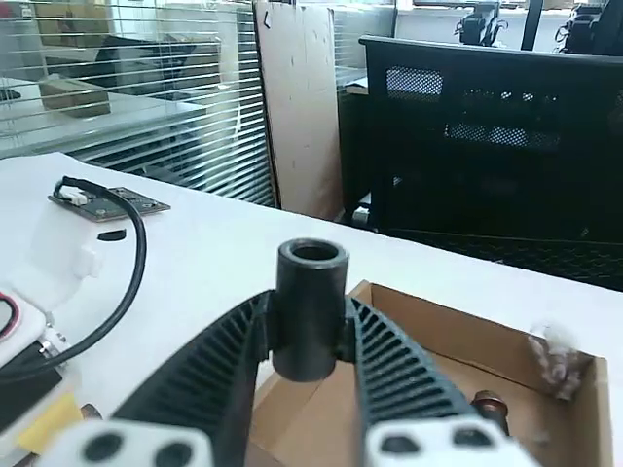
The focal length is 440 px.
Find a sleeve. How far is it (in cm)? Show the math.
Position in the image: (311, 306)
Edges: (304, 382), (310, 238)
Apparent size = √((310 - 304)² + (382 - 238)²) = 144 px
True size ≈ 4.2 cm
Distance from the camera = focal length × true size / apparent size = 440 × 4.2 / 144 = 12.8 cm
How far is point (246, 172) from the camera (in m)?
1.277
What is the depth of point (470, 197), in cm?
77.3
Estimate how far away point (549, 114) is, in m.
0.675
